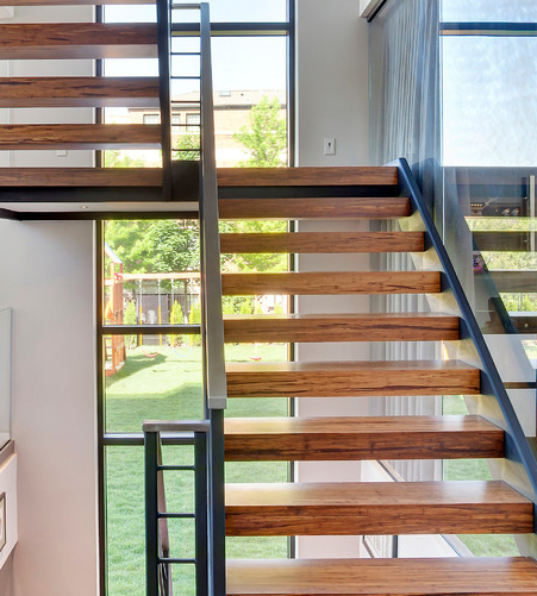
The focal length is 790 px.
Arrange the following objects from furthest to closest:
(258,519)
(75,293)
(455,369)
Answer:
(75,293) → (455,369) → (258,519)

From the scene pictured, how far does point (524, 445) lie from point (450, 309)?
33.0 inches

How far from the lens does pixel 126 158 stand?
5.34 meters

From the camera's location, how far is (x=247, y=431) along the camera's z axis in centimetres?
283

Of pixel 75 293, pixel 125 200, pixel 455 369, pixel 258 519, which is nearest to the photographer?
pixel 258 519

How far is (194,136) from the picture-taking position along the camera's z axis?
16.7 ft

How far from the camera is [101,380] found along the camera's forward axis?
539cm

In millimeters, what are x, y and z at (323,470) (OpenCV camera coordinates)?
(354, 1147, 5445)

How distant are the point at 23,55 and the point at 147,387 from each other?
2.73 m

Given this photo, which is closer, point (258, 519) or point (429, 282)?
point (258, 519)

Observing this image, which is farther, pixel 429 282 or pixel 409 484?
pixel 429 282

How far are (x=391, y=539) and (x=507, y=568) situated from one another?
6.98 feet

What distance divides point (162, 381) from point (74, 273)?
0.96 metres

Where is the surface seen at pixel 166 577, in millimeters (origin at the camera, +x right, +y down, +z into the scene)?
(-371, 998, 2881)

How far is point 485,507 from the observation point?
2.67 m

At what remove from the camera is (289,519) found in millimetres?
2609

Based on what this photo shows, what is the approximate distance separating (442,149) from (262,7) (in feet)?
7.57

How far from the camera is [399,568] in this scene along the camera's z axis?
262 cm

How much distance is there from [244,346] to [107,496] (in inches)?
55.9

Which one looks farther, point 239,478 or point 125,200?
point 239,478

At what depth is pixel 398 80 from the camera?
455 cm

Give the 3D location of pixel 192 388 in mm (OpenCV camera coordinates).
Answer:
(-532, 620, 5499)

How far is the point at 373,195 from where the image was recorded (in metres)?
4.37
